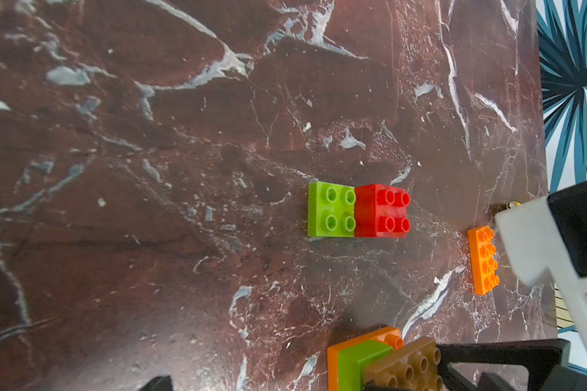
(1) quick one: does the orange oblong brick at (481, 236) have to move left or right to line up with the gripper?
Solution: left
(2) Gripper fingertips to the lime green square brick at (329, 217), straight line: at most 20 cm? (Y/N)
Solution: Y
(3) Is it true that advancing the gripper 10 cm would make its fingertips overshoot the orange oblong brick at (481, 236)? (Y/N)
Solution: N
